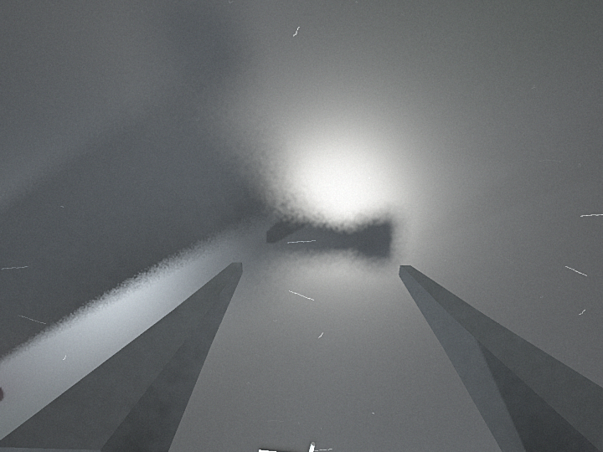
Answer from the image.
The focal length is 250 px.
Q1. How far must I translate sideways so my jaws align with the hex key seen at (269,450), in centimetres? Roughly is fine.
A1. Left by 4 centimeters.

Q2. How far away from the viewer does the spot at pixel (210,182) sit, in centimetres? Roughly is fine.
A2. 16 centimeters.

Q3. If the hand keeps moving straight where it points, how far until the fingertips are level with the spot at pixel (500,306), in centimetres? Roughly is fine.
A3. 3 centimeters.

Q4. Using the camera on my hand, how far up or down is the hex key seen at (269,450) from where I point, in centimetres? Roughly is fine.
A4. Down by 19 centimeters.

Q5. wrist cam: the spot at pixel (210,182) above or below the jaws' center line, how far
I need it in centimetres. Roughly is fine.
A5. Up by 5 centimeters.

